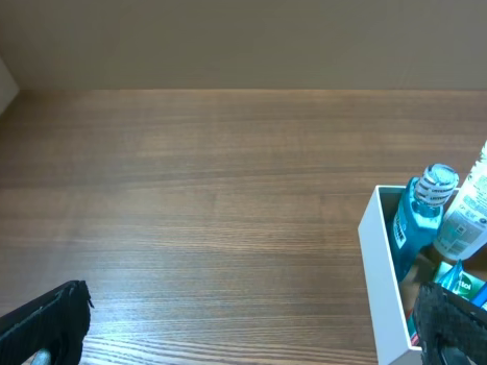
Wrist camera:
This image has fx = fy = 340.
Operator: Is the tool tip left of the mouthwash?
a: No
b: Yes
Robot: b
Operator: Project the fingertip-to-mouthwash vector onto the approach axis: how long is it?
a: 93 cm
b: 45 cm
c: 22 cm
Robot: c
